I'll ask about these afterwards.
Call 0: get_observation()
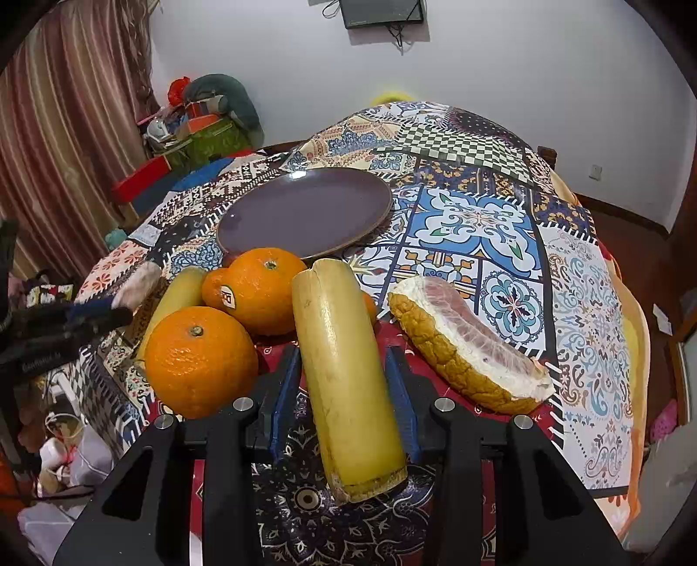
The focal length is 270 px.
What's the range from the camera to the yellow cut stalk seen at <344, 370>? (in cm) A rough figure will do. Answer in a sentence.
It's roughly 10 cm from the lens.
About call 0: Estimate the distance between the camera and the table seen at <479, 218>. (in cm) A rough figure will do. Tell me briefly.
Looks like 24 cm.
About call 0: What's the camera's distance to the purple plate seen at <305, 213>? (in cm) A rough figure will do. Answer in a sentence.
The camera is 29 cm from the purple plate seen at <305, 213>.
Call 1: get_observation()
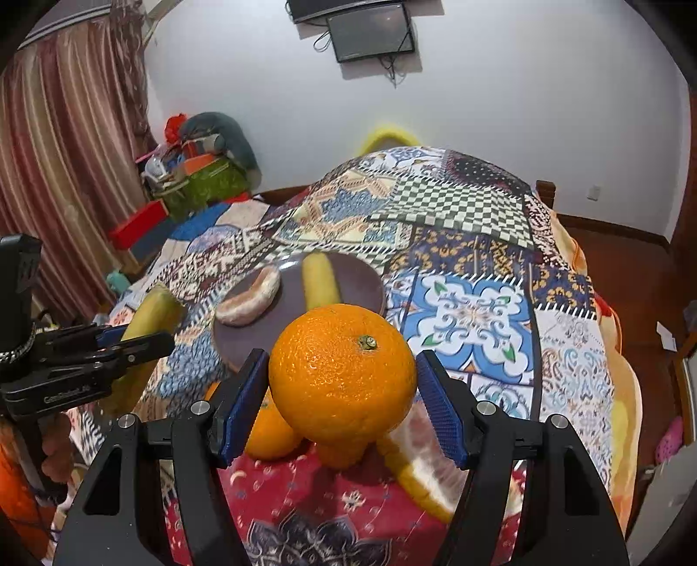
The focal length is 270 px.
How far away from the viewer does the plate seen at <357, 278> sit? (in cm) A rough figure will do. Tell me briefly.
Depth: 30 cm.
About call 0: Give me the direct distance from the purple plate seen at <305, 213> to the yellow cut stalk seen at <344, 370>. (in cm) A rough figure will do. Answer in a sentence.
That's roughly 23 cm.
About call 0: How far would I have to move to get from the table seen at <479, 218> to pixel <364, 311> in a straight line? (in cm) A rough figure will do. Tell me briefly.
roughly 19 cm
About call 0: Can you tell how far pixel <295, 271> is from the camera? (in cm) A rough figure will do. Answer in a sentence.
It's about 17 cm away.
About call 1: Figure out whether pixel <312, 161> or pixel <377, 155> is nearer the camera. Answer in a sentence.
It's pixel <377, 155>.
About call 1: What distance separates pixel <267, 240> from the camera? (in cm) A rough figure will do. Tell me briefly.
Roughly 46 cm from the viewpoint.
